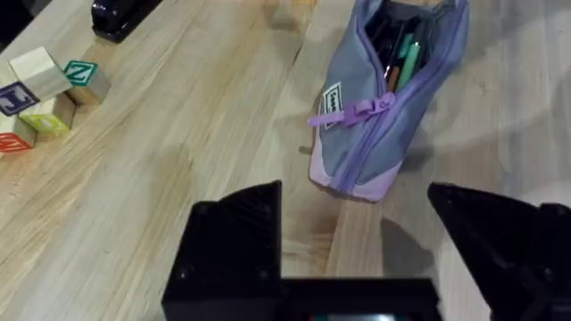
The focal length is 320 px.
Is point (x=72, y=105) in excess of 0.78 m from the lens? Yes or no?
no

Compare the depth of point (x=394, y=299) and the black stapler at (x=120, y=13); which is closer to the camera?
point (x=394, y=299)

Estimate the camera's range to point (x=302, y=151). Round it.
approximately 0.32 m

What's the depth to point (x=287, y=203)? Round it.
approximately 0.29 m

Quick one: how much further out is point (x=316, y=225) than point (x=356, y=119)? Round it.
approximately 0.04 m

From the camera, how far is point (x=182, y=117)? Round it.
approximately 0.33 m

need distance point (x=182, y=117) to the black stapler at (x=120, y=13)
Round it.
approximately 0.15 m

